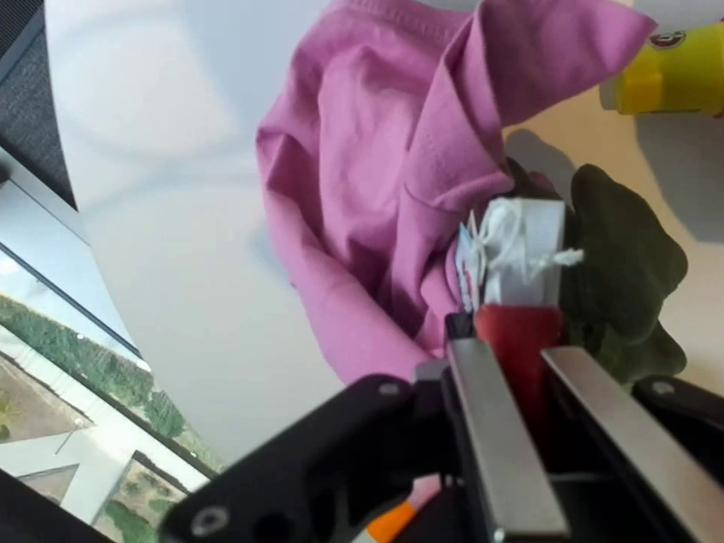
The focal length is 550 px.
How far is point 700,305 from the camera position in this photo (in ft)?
1.22

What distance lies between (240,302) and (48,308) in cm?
126.5

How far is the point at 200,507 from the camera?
0.269 ft

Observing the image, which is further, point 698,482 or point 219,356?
point 219,356

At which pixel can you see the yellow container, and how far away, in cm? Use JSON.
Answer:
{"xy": [687, 72], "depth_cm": 26.4}

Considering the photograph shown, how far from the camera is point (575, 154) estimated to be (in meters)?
0.33

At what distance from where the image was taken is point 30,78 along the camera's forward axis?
1189 millimetres

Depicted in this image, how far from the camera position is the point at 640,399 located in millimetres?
120

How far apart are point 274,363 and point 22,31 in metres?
1.08

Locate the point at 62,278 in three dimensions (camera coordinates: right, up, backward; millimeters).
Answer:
(-742, -18, -1413)

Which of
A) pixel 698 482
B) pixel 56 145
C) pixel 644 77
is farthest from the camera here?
pixel 56 145

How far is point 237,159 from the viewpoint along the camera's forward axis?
0.36 m

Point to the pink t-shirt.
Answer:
(370, 151)

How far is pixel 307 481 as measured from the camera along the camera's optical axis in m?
0.09

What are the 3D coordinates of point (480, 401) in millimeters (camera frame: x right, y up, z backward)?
(23, -25, -104)

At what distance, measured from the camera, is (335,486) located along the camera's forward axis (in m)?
0.10

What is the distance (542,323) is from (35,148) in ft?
4.61

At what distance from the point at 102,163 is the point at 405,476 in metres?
0.34

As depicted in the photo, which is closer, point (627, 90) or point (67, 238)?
point (627, 90)
